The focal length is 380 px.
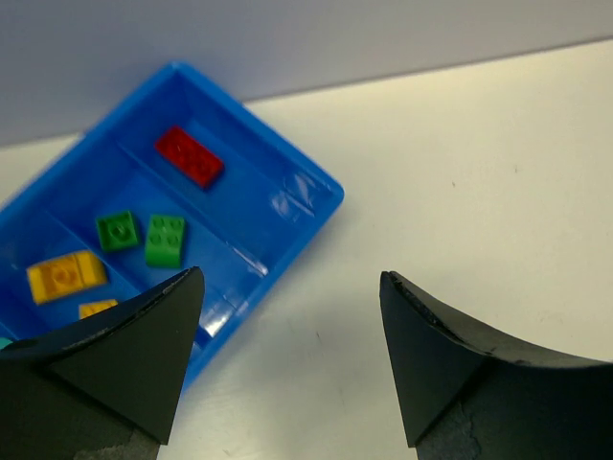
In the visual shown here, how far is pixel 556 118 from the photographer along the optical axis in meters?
0.455

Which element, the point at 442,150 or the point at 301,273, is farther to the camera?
the point at 442,150

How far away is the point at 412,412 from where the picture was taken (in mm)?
106

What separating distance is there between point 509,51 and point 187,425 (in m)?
0.555

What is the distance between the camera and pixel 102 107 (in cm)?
36.9

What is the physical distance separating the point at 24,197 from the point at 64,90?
11.2 centimetres

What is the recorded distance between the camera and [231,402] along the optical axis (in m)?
0.345

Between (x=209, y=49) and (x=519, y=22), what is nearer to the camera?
(x=209, y=49)

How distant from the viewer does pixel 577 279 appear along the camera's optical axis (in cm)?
40.6

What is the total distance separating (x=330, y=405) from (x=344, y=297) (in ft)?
0.337

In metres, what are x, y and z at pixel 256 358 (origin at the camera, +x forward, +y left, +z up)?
(0.357, 0.047, -0.120)

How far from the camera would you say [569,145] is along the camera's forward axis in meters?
0.447

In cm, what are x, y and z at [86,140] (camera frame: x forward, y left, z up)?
(30.5, 17.9, 7.6)

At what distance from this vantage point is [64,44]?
292mm

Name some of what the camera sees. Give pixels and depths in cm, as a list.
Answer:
- red brick [189, 156]: 37.3 cm
- bin [288, 205]: 39.1 cm

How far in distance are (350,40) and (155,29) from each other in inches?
7.25

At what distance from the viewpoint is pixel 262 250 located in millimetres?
377

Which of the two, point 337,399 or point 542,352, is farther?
point 337,399
